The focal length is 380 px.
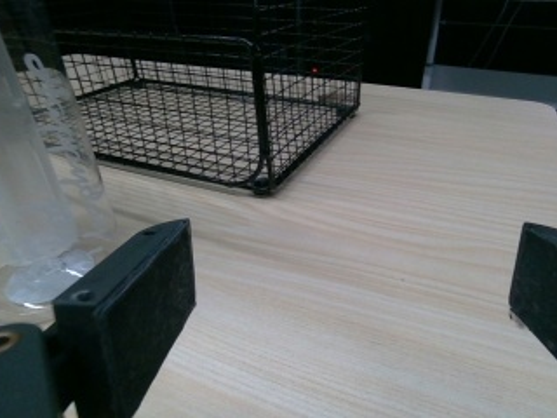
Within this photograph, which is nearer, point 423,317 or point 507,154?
point 423,317

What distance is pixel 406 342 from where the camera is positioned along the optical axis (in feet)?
0.549

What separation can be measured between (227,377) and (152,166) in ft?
0.640

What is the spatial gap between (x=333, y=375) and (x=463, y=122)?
0.333 m

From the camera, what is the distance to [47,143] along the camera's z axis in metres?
0.169

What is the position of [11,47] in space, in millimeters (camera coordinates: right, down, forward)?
(-99, -60, 151)

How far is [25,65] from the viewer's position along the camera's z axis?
155 mm

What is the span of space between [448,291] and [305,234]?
0.090 meters

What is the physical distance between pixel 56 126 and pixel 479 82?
2.016m

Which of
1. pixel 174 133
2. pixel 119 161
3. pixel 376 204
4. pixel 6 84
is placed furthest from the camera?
pixel 174 133

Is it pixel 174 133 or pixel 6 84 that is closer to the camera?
pixel 6 84

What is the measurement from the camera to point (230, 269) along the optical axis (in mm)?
215

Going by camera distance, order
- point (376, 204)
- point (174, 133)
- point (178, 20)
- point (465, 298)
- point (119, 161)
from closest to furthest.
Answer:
point (465, 298), point (376, 204), point (119, 161), point (174, 133), point (178, 20)

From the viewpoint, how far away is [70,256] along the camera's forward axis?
7.67 inches

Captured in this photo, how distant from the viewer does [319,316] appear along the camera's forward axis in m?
0.184

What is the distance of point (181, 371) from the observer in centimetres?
16.4

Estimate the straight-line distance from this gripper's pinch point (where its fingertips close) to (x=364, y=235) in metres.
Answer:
0.127

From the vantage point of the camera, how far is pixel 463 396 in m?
0.144

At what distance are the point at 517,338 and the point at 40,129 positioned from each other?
227mm

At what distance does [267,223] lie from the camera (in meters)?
0.249

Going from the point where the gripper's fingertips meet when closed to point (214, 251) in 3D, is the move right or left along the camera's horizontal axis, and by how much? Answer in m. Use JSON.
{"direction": "left", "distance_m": 0.057}

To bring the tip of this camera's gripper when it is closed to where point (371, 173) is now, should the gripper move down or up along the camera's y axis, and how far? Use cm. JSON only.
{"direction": "up", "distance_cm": 3.5}

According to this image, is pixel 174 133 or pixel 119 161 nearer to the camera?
pixel 119 161

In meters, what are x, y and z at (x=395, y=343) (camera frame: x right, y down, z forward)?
(0.053, 0.061, 0.167)

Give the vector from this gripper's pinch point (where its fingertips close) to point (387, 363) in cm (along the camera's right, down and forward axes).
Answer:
(2.7, 6.0, 4.8)

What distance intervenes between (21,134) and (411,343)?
18.5 centimetres

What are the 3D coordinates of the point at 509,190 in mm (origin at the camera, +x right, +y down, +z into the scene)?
(174, -14, 269)
